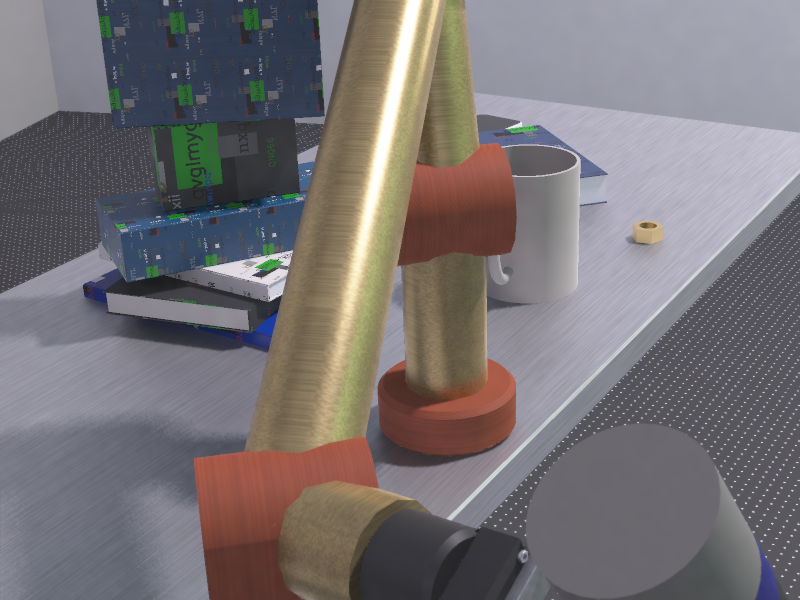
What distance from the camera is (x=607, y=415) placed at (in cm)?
257.0

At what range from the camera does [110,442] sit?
902mm

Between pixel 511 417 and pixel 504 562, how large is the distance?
380mm

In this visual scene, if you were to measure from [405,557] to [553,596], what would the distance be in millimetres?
1587

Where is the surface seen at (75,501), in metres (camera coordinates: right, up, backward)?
(-0.214, -0.133, -0.834)

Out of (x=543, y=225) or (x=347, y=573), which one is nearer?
(x=347, y=573)

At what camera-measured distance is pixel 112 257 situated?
1085 mm

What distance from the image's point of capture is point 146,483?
2.791 ft

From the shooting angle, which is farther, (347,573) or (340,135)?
(340,135)

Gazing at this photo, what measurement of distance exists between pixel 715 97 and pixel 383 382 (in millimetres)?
3467

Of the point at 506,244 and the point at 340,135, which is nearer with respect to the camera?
the point at 340,135

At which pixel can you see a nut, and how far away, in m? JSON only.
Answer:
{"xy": [647, 232], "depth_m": 1.203}

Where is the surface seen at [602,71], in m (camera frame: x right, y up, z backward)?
(0.672, 0.758, -4.197)

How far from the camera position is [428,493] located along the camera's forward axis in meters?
0.827

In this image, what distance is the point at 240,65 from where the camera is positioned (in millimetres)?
1028

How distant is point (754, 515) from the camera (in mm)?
2229

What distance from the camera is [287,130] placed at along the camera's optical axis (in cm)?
107.4

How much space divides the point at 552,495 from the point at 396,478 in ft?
1.528
